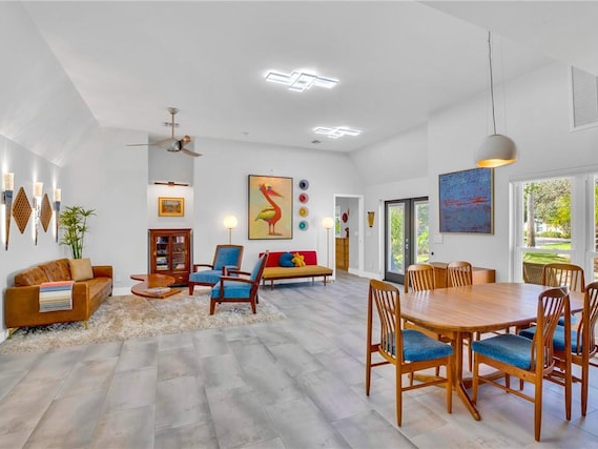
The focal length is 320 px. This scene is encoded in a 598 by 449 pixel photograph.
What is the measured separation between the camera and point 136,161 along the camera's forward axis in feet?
20.9

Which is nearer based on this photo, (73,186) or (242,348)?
(242,348)

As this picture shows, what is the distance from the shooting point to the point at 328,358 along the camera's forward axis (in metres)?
3.31

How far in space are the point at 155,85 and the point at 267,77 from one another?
5.15 ft

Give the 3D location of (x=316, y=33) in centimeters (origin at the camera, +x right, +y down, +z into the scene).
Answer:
(17, -186, 306)

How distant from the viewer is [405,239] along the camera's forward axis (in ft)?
24.7

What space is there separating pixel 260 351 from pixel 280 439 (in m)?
1.48

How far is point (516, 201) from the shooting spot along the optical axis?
4.22 meters

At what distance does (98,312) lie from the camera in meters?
4.92

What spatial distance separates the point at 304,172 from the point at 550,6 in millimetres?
6416

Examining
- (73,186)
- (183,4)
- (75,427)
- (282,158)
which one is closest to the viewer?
(75,427)

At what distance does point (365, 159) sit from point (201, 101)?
448 centimetres

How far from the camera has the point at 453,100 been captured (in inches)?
187

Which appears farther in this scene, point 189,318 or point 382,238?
point 382,238

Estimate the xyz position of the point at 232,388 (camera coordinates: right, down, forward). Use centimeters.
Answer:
(-57, 141, 271)

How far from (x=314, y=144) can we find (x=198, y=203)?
3.01 m

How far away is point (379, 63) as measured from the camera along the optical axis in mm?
3657

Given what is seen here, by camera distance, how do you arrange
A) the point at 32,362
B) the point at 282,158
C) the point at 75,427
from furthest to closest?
the point at 282,158
the point at 32,362
the point at 75,427

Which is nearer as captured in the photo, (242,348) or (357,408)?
(357,408)

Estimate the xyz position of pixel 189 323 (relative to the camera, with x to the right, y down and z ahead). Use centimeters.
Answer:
(-154, 139, 445)

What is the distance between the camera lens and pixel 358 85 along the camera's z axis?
14.0 feet

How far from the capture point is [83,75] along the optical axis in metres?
3.94

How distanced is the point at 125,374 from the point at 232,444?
1.53 m
